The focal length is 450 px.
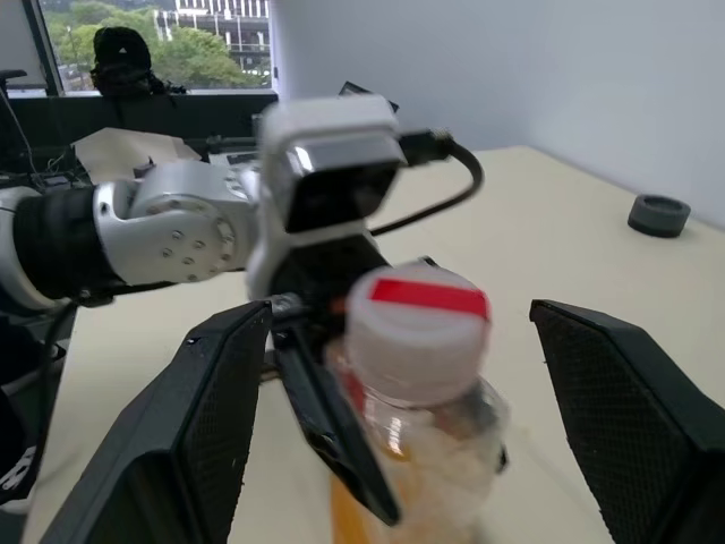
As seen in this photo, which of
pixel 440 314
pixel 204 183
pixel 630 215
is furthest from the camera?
pixel 630 215

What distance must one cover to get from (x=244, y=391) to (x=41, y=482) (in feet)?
0.89

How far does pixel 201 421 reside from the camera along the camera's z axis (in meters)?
0.06

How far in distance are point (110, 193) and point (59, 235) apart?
0.03 meters

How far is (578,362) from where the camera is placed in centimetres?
8.4

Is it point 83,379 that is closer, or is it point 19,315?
point 19,315

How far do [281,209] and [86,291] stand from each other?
0.474 feet

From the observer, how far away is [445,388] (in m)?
0.12

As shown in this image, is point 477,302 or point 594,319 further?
point 477,302

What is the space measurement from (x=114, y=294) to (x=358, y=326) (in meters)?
0.19

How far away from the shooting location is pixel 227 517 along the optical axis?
0.07m

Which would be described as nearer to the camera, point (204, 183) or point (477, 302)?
point (477, 302)

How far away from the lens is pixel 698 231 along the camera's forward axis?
1.883ft

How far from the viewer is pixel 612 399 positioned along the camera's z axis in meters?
0.07

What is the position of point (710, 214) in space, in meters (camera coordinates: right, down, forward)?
(0.473, -0.076, 0.586)

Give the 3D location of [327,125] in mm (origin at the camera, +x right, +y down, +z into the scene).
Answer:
(-9, -47, 144)

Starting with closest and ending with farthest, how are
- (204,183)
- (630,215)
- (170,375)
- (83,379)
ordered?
(170,375), (204,183), (83,379), (630,215)

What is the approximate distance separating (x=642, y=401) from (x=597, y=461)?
18 mm

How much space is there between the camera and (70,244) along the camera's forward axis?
226 millimetres

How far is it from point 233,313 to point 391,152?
0.277ft

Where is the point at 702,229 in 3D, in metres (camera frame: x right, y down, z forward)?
(0.457, -0.056, 0.580)

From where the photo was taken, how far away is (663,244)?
0.55m

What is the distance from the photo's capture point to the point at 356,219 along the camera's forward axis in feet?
0.60
